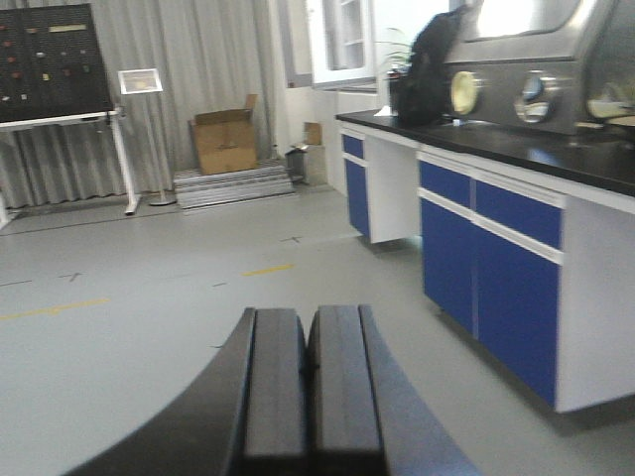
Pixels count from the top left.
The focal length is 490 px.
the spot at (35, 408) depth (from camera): 168 cm.
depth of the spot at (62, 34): 370 cm.
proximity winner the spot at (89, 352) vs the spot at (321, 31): The spot at (89, 352).
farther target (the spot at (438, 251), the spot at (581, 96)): The spot at (438, 251).
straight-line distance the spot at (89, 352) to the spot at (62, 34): 273 cm.
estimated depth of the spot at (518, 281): 139 cm.
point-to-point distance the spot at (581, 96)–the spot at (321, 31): 175 cm.
